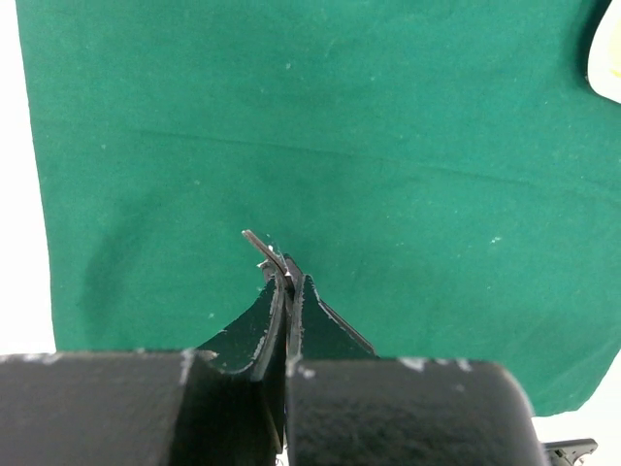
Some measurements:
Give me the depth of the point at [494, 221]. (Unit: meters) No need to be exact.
I'd say 0.31 meters.
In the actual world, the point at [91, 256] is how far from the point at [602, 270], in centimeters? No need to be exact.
~46 centimeters
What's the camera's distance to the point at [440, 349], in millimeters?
374 millimeters or so.
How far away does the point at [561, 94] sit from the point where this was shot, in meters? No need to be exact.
I'd say 0.27 meters.
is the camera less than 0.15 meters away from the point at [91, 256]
no
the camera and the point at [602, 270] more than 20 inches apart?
no
